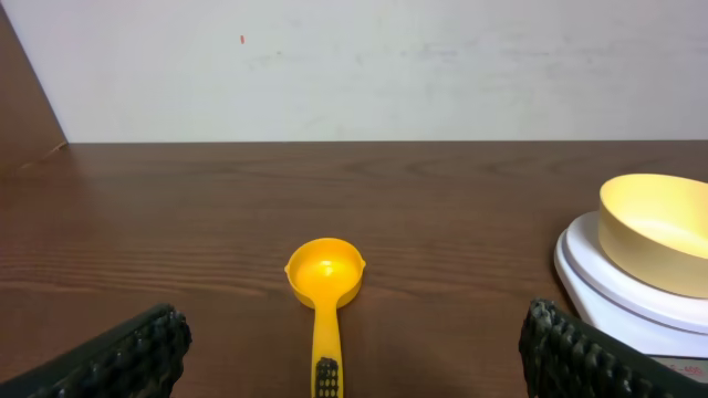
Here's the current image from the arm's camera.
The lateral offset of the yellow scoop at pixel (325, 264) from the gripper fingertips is 1.1 inches to the left.
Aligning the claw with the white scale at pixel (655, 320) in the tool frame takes 8.3 inches to the right and 4.6 inches down.
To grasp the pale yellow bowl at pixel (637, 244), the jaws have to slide right.
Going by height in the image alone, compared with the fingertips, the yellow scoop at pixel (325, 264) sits higher.
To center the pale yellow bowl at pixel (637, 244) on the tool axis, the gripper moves 8.1 inches to the right and 2.8 inches down.
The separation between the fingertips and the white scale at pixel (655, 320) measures 10.6 inches.
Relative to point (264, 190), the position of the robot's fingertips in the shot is lower.
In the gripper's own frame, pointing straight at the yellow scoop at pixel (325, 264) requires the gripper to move down.
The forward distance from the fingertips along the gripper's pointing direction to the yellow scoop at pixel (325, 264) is 8.0 inches.
